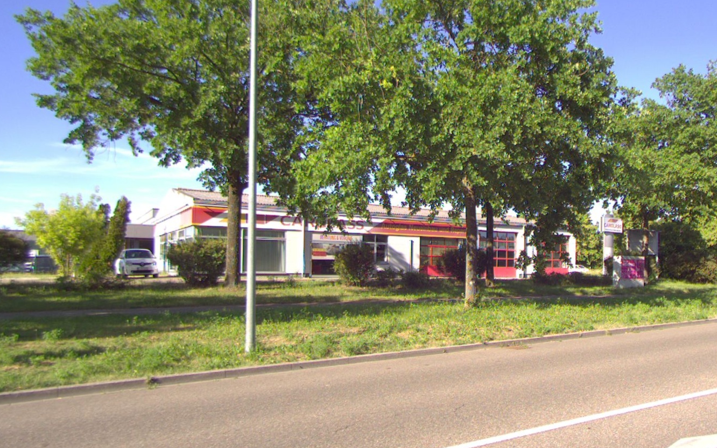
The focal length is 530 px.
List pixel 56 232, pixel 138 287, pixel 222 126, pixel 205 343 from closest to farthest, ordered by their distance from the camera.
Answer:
pixel 205 343, pixel 222 126, pixel 138 287, pixel 56 232

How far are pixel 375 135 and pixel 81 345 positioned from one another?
23.1ft

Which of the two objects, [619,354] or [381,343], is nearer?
[619,354]

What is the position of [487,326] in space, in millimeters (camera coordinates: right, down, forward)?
(2859, 2160, 11375)

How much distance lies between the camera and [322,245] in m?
33.1

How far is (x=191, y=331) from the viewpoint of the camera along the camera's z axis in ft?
34.5

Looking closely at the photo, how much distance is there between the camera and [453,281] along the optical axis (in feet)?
80.5

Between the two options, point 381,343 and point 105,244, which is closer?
point 381,343

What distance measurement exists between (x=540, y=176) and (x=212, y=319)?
413 inches

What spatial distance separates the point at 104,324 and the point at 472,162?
8237mm

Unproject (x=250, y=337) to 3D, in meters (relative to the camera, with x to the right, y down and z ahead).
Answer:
(-1.81, 1.85, 9.16)

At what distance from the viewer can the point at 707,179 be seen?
1850cm

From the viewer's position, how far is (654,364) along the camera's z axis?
25.2 ft

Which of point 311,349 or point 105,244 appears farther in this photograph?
point 105,244

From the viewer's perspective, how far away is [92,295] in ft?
55.7

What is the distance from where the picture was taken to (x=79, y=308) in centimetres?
1276

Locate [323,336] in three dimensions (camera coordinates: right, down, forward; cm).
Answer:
(-62, 195, 965)

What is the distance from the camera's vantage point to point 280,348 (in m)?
9.22

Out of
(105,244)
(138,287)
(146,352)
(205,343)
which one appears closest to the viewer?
(146,352)

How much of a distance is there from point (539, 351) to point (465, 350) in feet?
4.34

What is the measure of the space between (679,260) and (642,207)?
633cm

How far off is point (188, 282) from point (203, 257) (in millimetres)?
1053

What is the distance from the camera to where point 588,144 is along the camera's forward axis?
11911 millimetres
